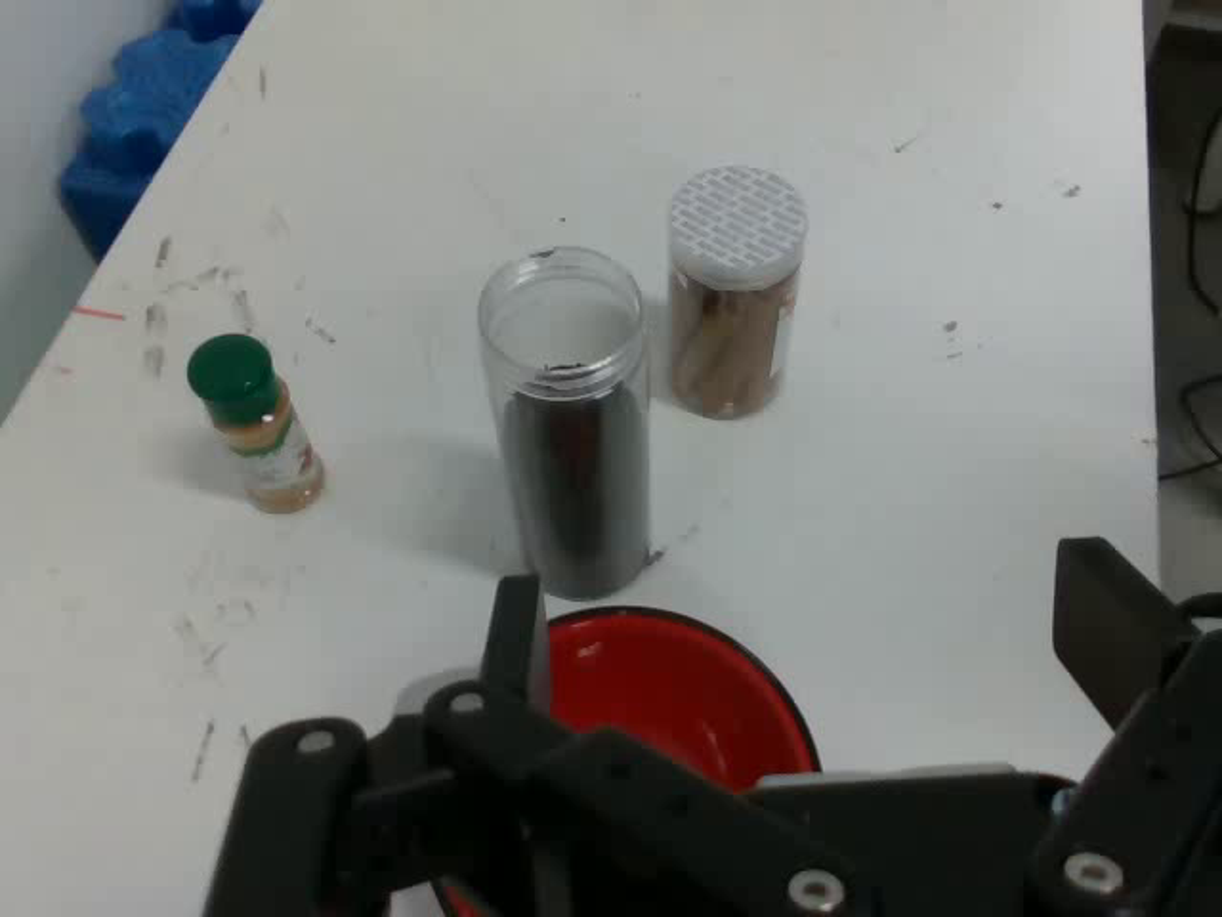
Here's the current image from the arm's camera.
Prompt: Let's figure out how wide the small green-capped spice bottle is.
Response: 34 mm.

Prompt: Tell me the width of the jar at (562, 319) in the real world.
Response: 59 mm.

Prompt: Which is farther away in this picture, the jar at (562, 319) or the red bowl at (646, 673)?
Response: The red bowl.

